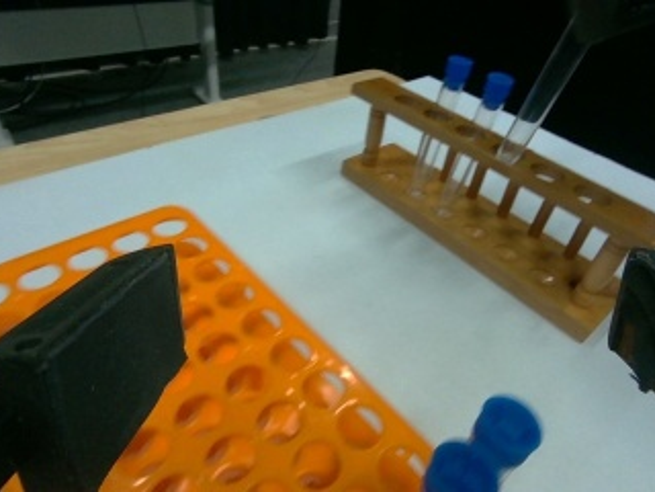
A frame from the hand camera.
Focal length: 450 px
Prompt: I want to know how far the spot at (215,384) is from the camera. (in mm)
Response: Around 186 millimeters.

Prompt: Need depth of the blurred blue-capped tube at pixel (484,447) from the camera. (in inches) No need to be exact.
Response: Around 4 inches.

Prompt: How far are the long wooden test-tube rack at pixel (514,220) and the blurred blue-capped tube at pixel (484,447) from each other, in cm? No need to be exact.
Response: Around 28 centimeters.

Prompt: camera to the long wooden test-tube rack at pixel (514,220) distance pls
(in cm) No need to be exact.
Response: Around 35 centimeters.

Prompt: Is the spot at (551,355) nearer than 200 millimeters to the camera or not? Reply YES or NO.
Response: NO.

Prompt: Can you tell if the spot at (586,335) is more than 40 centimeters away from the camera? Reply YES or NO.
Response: NO.

